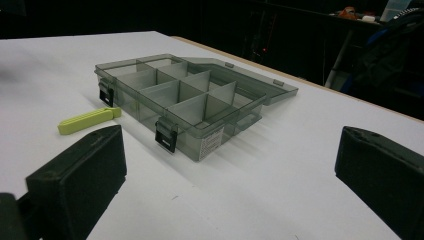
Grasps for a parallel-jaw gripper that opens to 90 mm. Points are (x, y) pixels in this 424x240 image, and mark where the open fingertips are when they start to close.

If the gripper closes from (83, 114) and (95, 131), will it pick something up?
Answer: Yes

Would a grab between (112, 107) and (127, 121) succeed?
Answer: No

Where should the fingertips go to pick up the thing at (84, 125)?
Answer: [[83, 110], [103, 133]]

